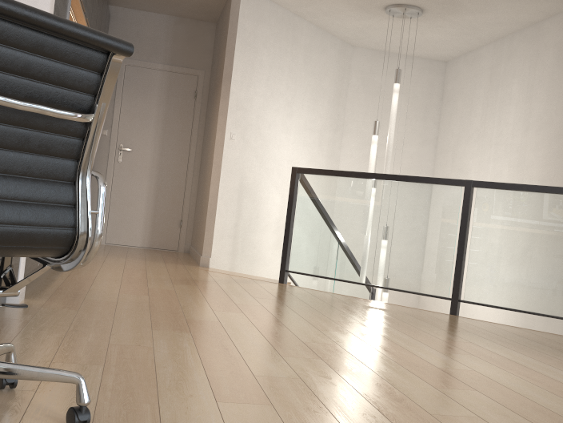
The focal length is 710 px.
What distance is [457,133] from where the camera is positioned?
8307 mm

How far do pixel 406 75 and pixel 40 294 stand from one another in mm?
6011

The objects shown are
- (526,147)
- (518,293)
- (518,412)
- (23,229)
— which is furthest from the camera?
(526,147)

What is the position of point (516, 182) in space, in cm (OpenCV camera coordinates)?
(228, -28, 689)

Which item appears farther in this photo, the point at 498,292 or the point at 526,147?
the point at 526,147

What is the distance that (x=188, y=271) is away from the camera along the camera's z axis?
613cm

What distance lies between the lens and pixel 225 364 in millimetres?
2753

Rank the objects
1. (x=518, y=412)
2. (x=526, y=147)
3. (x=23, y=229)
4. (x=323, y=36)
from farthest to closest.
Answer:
(x=323, y=36)
(x=526, y=147)
(x=518, y=412)
(x=23, y=229)

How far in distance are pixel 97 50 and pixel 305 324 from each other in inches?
99.7

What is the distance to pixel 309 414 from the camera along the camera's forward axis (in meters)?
2.19

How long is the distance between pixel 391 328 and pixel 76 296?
1.84 metres

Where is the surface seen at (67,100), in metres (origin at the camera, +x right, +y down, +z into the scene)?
(-0.52, -0.27, 1.74)

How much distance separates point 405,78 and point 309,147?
1.70 metres

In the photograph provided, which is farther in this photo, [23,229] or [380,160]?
[380,160]

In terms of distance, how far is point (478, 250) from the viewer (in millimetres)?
5167

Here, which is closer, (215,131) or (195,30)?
(215,131)

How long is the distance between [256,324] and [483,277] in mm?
2108

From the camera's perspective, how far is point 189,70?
824 centimetres

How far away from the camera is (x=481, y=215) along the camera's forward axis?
5168 mm

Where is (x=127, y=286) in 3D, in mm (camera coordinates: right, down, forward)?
(-1023, 497, 4717)

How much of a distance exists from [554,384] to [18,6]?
2654 mm

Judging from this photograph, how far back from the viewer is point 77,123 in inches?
70.4

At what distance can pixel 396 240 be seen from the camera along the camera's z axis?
5.53 metres
